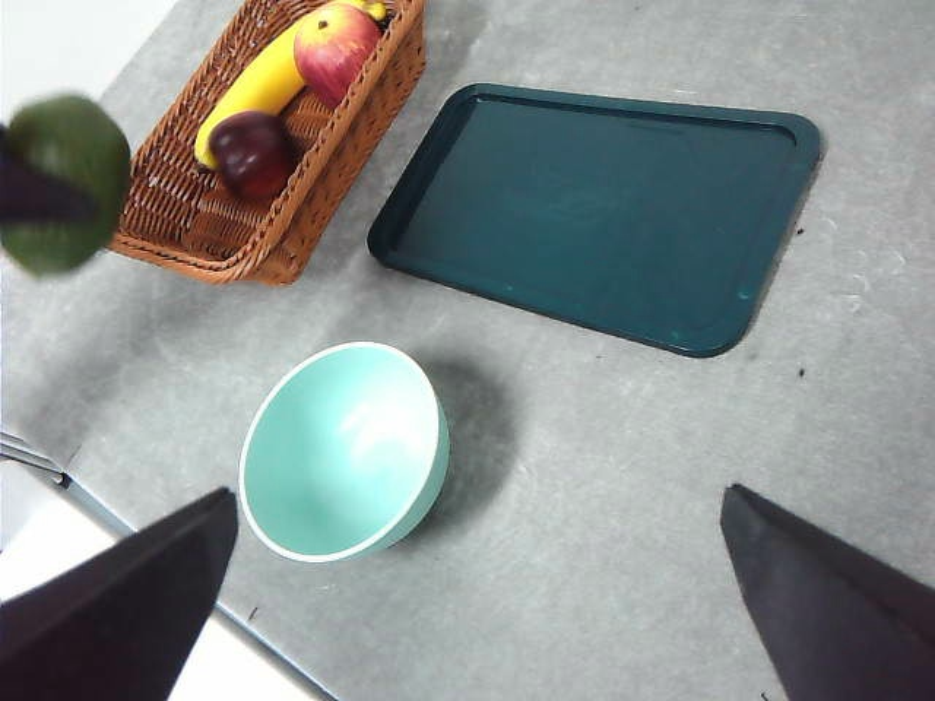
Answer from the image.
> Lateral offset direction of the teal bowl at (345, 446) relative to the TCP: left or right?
left
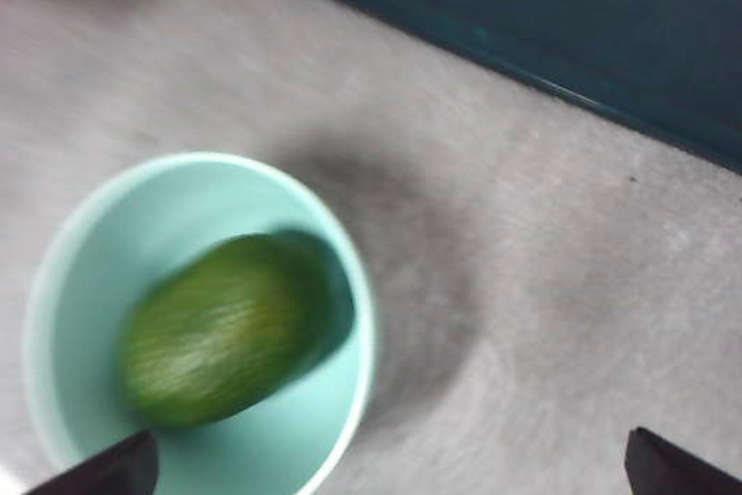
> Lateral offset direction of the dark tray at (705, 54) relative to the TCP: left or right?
right
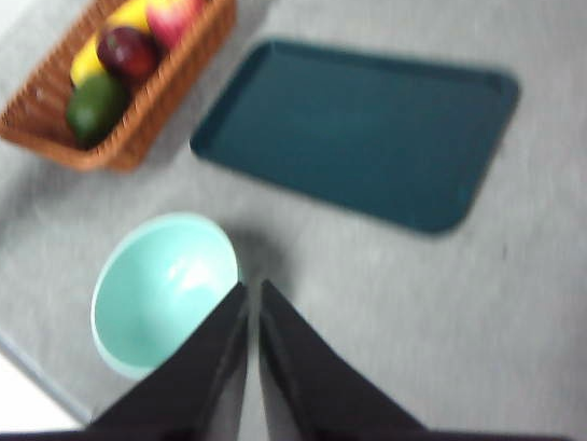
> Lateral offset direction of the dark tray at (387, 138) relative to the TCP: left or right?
right
